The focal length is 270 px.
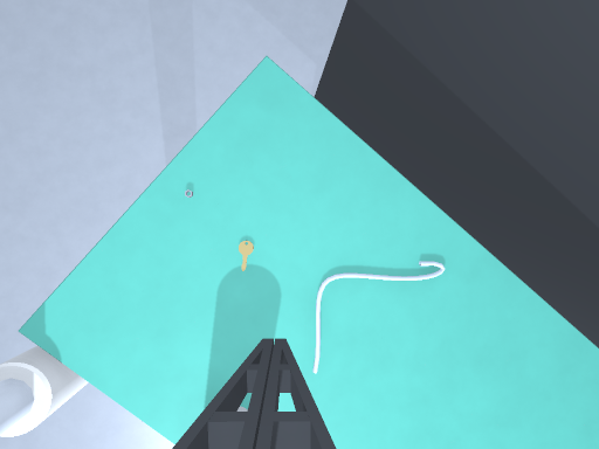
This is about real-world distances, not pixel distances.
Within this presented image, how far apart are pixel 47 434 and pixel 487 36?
5.785ft

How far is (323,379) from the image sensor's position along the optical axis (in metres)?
0.395

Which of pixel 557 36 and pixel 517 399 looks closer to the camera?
pixel 557 36

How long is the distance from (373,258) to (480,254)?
0.570 feet

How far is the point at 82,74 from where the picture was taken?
3.515 ft

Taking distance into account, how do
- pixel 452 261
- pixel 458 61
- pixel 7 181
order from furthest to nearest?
pixel 7 181 > pixel 458 61 > pixel 452 261

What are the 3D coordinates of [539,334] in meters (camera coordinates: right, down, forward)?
(0.385, 0.177, 0.436)

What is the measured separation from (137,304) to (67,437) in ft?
3.851

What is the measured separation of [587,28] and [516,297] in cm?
37.9

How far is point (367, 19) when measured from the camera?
21.97 inches

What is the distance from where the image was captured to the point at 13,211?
3.386ft

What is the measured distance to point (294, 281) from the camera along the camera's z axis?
39.3 cm

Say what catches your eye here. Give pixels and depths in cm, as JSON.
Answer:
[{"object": "key", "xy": [246, 251], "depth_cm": 38.3}]

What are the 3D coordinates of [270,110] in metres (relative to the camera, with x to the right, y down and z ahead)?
(-0.042, -0.165, 0.395)

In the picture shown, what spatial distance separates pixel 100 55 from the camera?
1080mm

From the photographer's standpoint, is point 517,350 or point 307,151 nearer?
point 307,151

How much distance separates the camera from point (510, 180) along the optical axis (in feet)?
2.155

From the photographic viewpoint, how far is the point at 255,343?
385 millimetres
